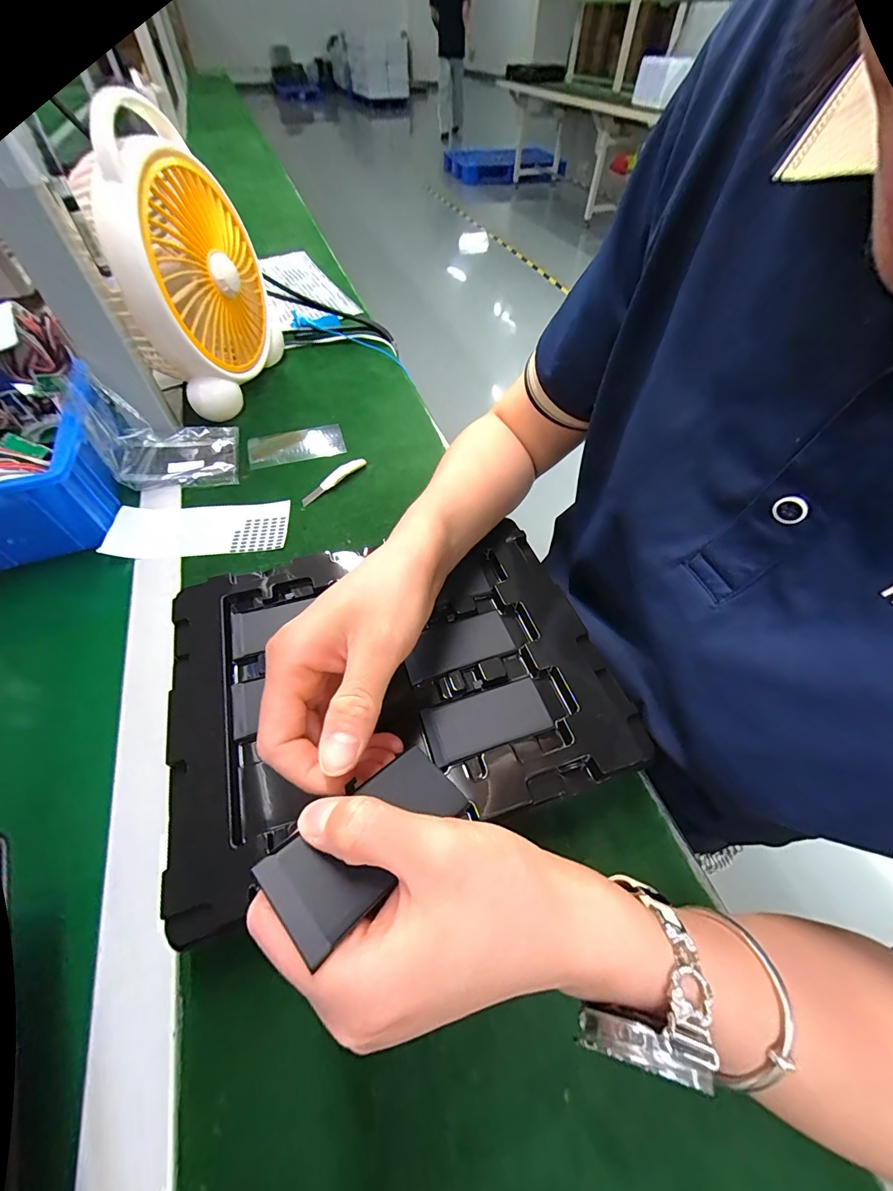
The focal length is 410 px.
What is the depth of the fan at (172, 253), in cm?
46.1
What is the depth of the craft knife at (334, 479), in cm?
44.8
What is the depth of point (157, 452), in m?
0.39
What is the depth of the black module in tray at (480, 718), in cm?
25.9
